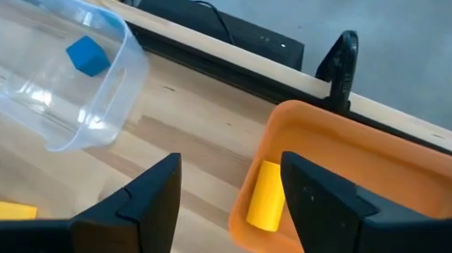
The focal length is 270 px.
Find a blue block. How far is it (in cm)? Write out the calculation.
Pixel: (87, 53)
Endpoints: (74, 66), (101, 48)
Apparent span = √((101 - 74)² + (66 - 48)²) = 32 px
True span ≈ 3.5 cm
Depth = focal length × true span / apparent span = 270 × 3.5 / 32 = 29.5 cm
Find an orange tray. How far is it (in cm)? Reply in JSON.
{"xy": [416, 175], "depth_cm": 26.2}
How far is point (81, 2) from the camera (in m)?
0.278
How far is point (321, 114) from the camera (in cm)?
23.2
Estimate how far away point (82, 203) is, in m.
0.312
